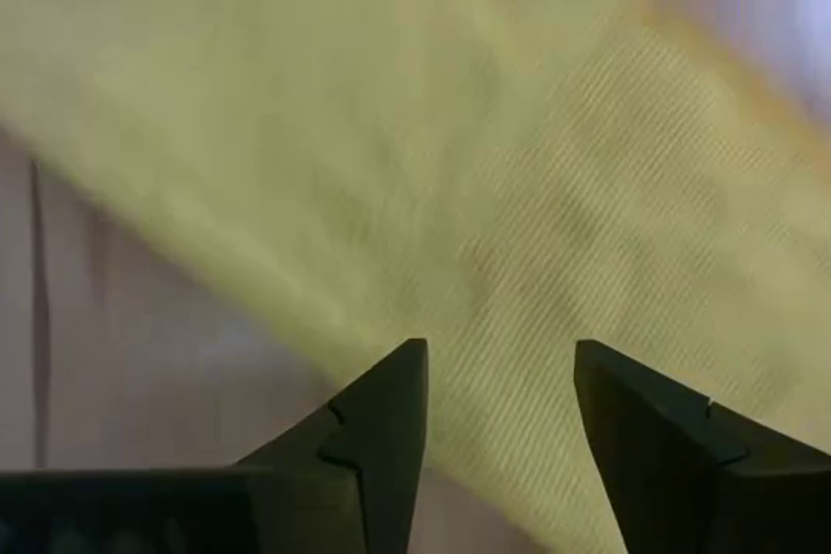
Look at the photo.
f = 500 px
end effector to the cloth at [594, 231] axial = 1.8 in
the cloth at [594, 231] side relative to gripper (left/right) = Right
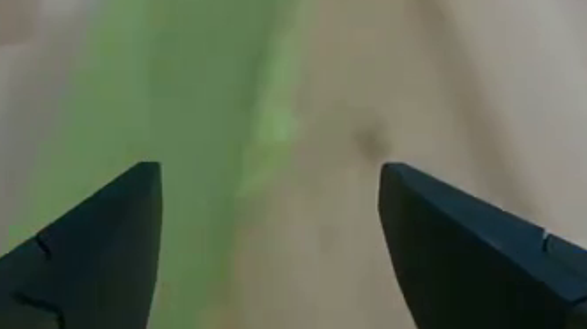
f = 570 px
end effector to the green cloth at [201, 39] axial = 5.8 in
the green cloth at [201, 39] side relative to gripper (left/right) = Left
